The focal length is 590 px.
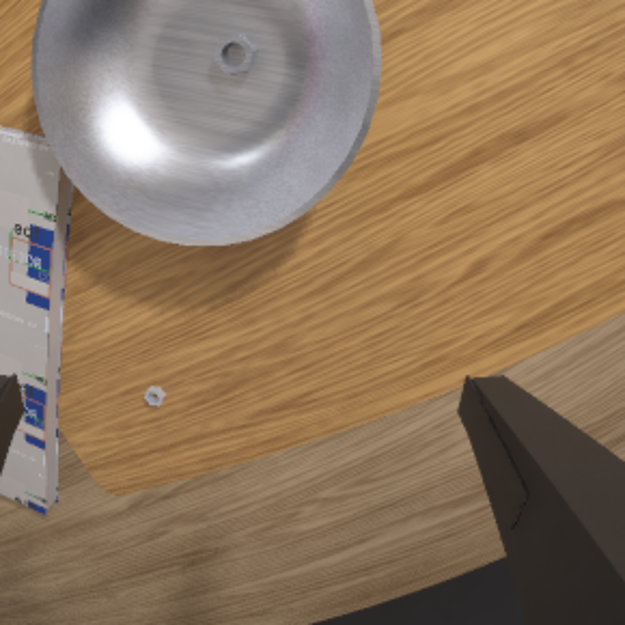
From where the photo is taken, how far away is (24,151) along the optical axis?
25.9 centimetres

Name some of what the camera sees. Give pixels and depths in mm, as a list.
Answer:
- nut (225, 48): 234 mm
- bowl (164, 80): 248 mm

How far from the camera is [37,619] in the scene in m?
0.445

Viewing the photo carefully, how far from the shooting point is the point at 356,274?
274 millimetres

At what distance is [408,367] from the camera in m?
0.289

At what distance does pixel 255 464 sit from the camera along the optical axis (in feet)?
1.073

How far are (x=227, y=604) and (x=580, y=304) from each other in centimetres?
30.2

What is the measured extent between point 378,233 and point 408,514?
16.5 centimetres

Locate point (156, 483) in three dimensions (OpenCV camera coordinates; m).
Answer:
(-0.093, 0.108, 0.346)

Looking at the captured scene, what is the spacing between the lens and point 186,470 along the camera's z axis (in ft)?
1.106

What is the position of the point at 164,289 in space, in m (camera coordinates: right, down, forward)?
(-0.075, -0.011, 0.293)

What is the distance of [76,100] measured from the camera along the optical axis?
237mm

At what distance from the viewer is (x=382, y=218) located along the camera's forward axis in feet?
0.861
